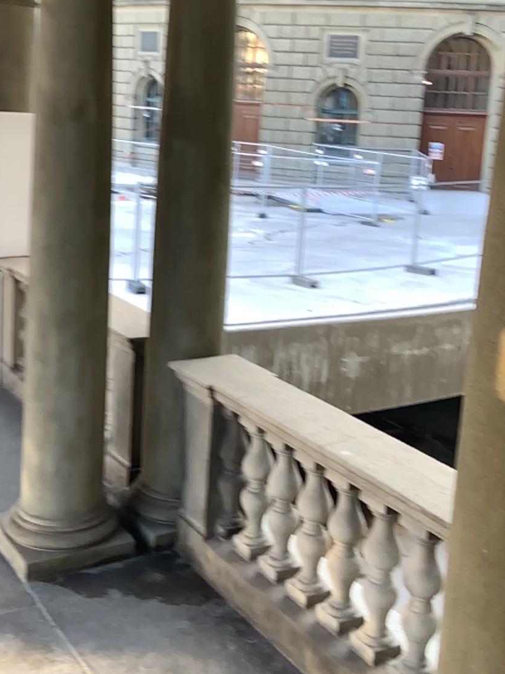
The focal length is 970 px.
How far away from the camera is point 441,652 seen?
2370 mm

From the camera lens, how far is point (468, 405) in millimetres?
2198

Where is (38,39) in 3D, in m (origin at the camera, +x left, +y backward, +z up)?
(0.98, -4.32, 1.36)

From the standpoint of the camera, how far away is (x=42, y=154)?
14.5 ft

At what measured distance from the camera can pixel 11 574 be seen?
4689 mm

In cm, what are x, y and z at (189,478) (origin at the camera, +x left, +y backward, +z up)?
(32, -497, -71)

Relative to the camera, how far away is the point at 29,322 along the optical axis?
15.3ft

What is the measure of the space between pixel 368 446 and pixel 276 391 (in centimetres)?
69

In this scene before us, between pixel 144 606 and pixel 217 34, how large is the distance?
272cm

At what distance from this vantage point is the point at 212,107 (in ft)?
15.5

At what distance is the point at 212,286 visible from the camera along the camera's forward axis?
196 inches

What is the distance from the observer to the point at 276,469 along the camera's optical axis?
4.40 m

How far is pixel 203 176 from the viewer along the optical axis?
4.82 metres

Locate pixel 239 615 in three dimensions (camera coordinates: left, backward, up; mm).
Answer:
(59, -4489, -1240)
